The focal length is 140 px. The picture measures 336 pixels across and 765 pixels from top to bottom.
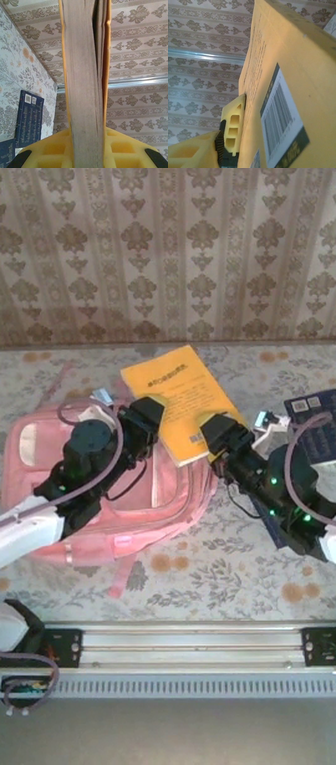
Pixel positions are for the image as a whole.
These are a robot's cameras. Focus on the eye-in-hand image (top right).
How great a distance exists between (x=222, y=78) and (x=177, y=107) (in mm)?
282

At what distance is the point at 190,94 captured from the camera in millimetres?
755

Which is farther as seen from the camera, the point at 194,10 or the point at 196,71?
the point at 196,71

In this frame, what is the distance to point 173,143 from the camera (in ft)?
2.143

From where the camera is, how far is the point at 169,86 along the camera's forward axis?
761mm

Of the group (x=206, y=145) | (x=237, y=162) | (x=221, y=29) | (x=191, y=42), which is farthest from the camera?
(x=191, y=42)

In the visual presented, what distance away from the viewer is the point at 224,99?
29.85 inches

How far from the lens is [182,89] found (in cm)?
76.1

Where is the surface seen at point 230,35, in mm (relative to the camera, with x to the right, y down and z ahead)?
(-110, -242, 687)

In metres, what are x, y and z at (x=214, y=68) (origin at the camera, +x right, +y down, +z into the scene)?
(-0.227, -0.096, 0.828)

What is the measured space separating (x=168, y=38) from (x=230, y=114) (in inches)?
30.96

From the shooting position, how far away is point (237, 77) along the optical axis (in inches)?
32.18

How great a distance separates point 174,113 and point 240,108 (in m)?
0.689

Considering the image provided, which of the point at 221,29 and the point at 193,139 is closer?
the point at 193,139

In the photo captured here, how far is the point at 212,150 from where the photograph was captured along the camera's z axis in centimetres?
7.4

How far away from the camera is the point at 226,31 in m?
0.659

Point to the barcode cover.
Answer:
(279, 115)

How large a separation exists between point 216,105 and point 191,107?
0.126 meters
